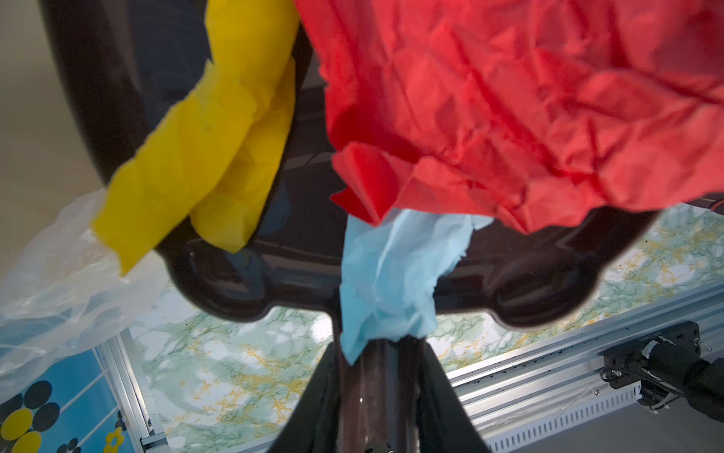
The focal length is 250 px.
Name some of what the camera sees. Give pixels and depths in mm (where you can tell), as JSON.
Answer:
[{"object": "dustpan", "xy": [235, 282]}, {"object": "red scrap", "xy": [509, 98], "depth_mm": 58}]

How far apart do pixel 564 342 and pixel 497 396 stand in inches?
6.03

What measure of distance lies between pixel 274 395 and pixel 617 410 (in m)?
0.645

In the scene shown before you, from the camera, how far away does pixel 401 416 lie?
0.201ft

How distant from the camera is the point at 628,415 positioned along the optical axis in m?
0.503

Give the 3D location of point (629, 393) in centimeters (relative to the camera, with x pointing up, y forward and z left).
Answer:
(-33.7, 49.8, -49.6)

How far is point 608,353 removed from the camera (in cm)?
47.4

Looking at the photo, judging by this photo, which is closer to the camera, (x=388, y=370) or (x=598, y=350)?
(x=388, y=370)

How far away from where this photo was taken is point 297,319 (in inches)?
15.21

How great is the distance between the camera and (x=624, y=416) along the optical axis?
0.502 m

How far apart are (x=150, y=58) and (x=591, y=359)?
0.687 metres

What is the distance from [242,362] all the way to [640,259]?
2.320ft

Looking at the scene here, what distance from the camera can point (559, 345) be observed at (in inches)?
18.23

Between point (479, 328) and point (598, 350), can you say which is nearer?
point (479, 328)

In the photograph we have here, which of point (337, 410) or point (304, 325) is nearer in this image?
point (337, 410)

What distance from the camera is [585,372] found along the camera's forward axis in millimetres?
477

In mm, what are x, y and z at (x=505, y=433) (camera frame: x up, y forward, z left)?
(-376, 459, -232)

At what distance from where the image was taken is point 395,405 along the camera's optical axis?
6.4 centimetres
